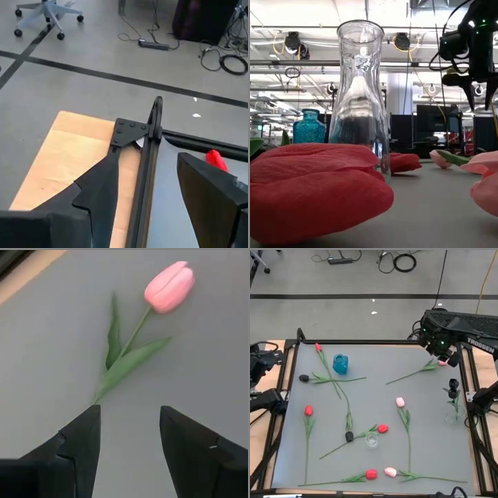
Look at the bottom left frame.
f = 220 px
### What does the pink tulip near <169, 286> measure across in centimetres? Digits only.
3.1

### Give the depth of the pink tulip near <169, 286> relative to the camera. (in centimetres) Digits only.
19.3

